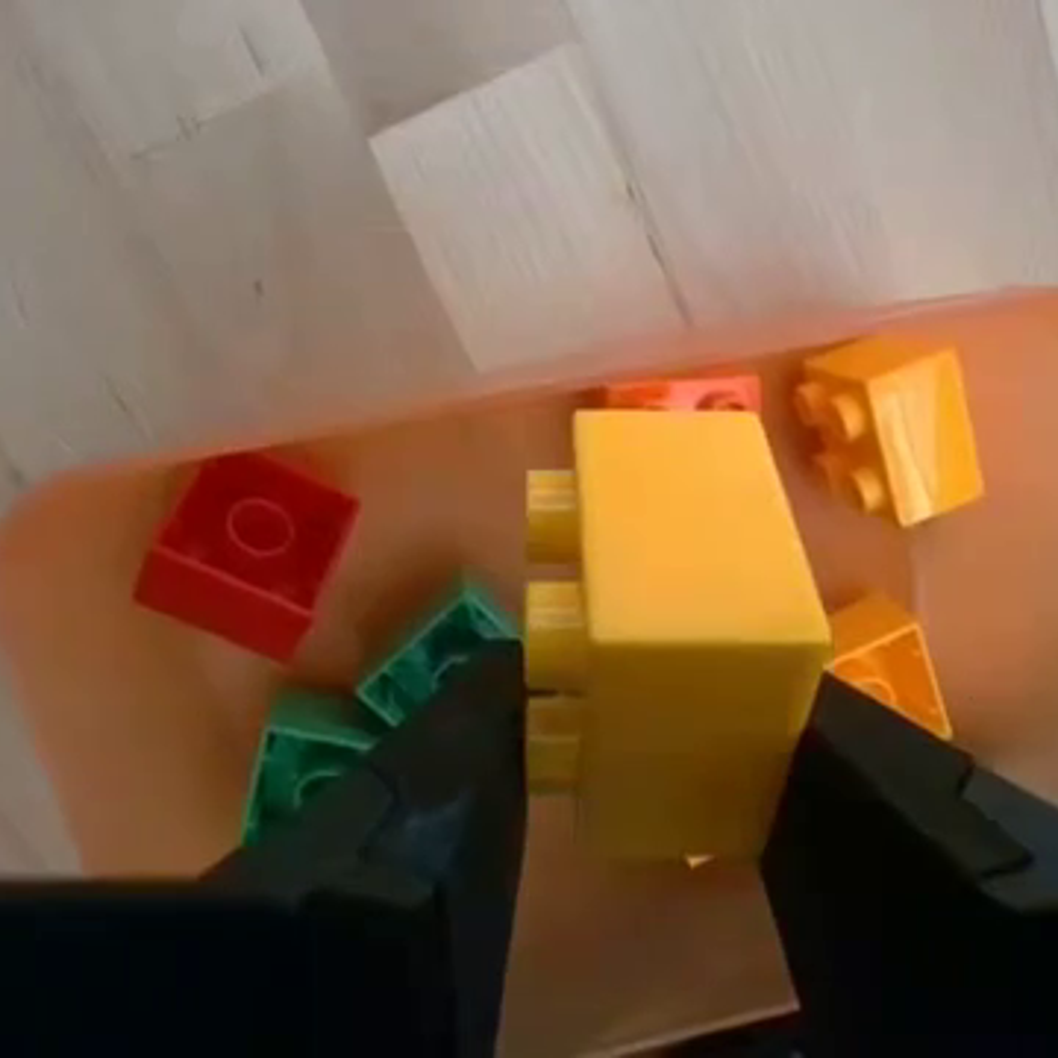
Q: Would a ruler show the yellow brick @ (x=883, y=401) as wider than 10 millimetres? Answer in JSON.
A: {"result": true}
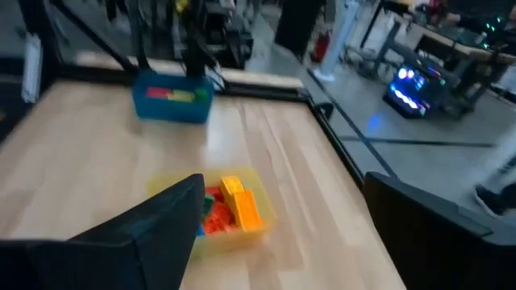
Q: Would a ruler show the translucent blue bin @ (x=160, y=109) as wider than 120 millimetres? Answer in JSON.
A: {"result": true}
